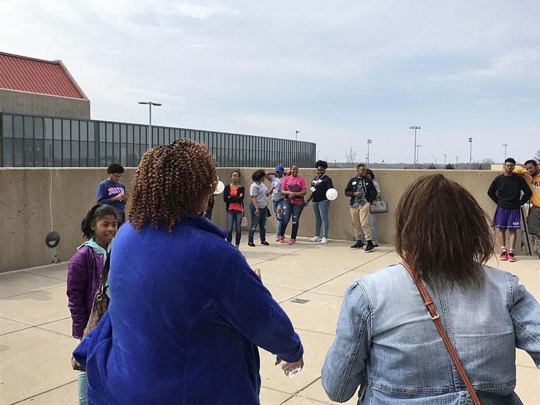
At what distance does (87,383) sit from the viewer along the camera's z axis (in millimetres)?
2125

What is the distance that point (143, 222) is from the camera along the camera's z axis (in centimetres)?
201

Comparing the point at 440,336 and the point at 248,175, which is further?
the point at 248,175

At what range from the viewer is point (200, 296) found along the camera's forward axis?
190 cm

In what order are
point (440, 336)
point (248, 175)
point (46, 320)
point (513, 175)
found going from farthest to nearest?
point (248, 175) → point (513, 175) → point (46, 320) → point (440, 336)

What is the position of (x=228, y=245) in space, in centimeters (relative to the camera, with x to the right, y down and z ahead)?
(-16, 17, 201)

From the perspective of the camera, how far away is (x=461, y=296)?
1.77 m

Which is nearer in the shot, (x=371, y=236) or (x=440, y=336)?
(x=440, y=336)

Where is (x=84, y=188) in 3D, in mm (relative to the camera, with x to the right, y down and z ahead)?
(-3498, -261, 9844)

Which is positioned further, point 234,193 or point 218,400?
point 234,193

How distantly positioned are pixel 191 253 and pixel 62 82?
2169 inches

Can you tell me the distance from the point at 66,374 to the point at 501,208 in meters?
8.28

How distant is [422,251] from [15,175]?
8.42m

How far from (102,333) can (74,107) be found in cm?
5439

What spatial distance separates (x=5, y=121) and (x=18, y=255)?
42632 millimetres

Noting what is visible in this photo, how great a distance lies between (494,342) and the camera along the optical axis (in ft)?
5.70

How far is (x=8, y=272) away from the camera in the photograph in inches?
338

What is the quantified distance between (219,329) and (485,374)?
941 mm

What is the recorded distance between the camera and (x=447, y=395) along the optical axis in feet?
5.60

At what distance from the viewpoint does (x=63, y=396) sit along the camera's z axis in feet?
13.9

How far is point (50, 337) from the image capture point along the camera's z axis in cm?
561

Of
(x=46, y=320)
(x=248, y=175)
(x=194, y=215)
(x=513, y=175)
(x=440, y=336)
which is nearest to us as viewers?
(x=440, y=336)

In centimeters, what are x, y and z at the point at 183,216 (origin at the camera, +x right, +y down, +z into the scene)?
(-34, 5, 201)
